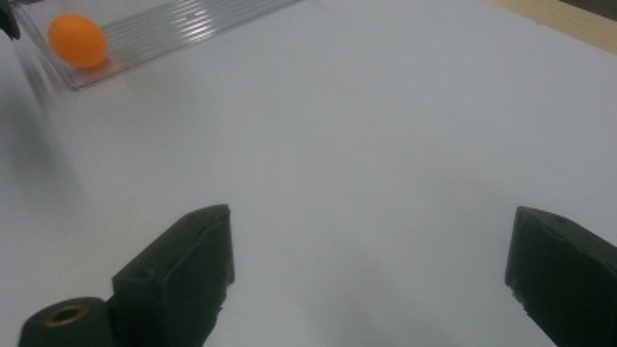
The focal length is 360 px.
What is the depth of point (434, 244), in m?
0.200
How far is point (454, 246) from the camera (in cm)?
19.9
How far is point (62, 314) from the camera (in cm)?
6.3
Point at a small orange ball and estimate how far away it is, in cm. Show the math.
Pixel: (75, 34)
Opposite edges: (61, 58), (95, 24)
Apparent span = √((95 − 61)² + (58 − 24)²) = 48 px
Physical span ≈ 3.9 cm
Distance = focal length × physical span / apparent span = 360 × 3.9 / 48 = 29.2 cm
